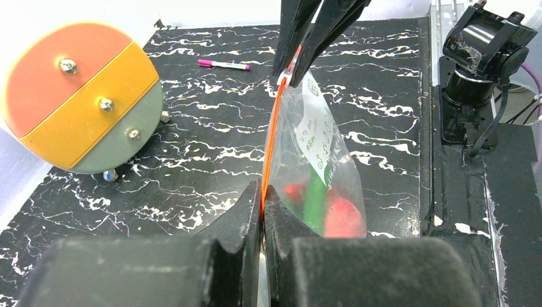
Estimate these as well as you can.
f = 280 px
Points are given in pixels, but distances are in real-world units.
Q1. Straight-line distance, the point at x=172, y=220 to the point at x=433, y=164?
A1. Approx. 0.407 m

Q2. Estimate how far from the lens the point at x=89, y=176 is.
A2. Approx. 0.539 m

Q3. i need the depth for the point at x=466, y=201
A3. Approx. 0.364 m

